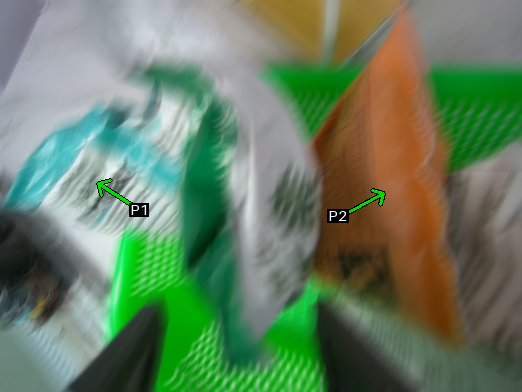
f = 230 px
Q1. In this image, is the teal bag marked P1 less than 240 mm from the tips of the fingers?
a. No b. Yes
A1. b

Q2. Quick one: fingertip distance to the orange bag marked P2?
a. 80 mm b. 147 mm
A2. a

